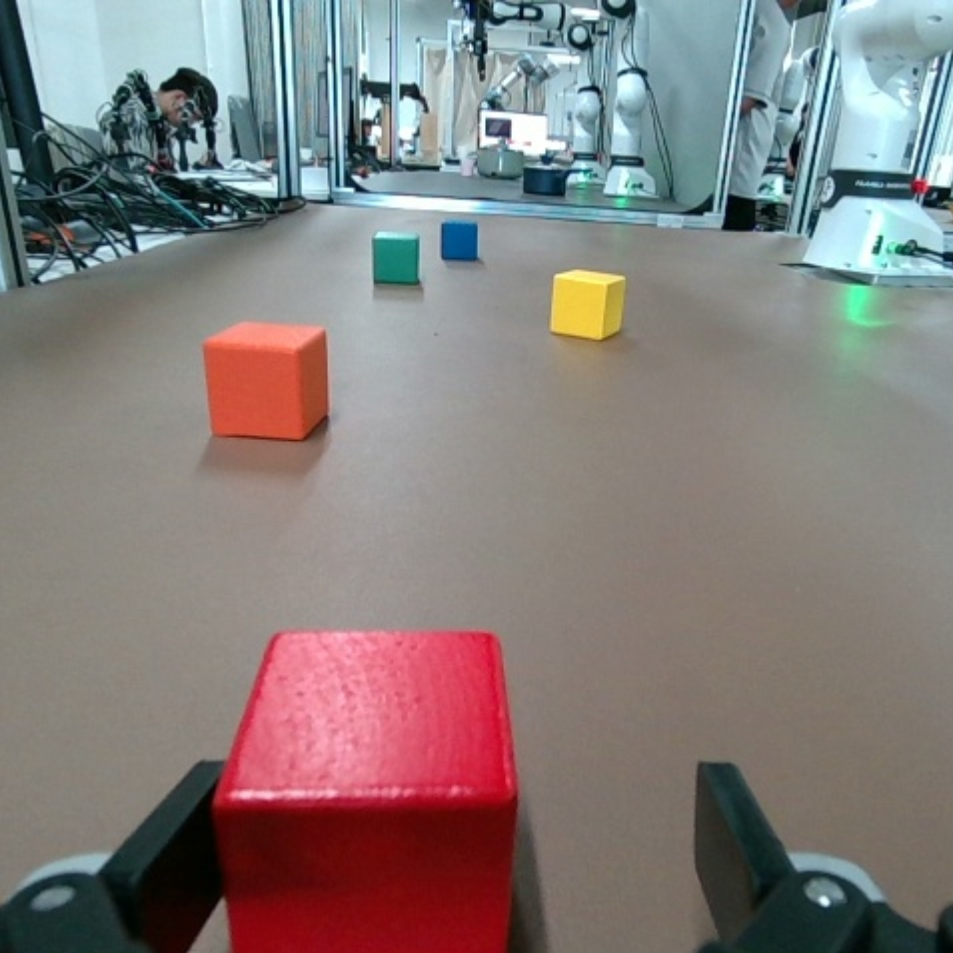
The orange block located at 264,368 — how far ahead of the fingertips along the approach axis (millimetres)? Roughly 228 mm.
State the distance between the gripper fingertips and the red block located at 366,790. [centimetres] It's 4.1 cm.
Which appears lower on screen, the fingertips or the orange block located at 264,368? The fingertips are lower in the frame.
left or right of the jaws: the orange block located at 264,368 Left, that's it.
